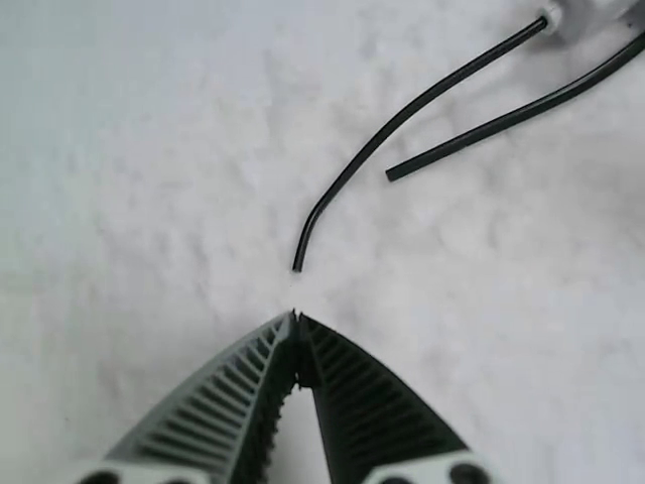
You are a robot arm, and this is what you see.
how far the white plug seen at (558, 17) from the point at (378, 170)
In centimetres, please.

8.4 cm

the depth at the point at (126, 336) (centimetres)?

17.7 cm

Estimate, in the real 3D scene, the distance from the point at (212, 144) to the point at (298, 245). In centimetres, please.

6.2 cm

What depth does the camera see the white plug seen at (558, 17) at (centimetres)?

16.4 cm

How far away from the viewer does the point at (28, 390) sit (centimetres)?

17.7 cm

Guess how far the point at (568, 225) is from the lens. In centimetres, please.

14.7 cm

